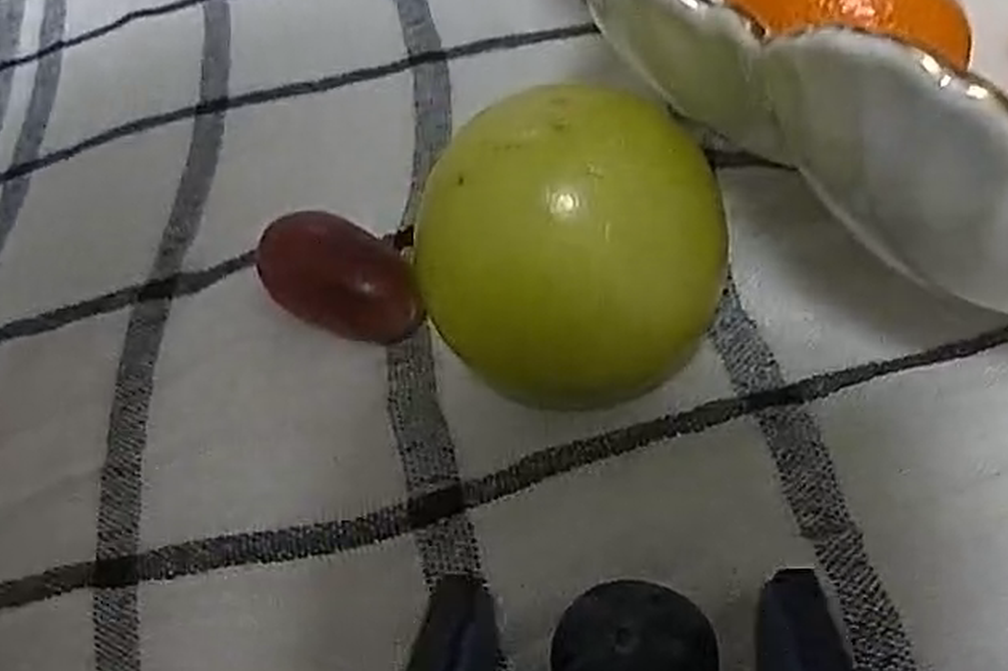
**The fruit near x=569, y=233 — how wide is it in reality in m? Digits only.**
0.046

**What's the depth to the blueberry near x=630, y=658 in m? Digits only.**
0.116

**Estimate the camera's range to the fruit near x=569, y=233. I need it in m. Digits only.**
0.133

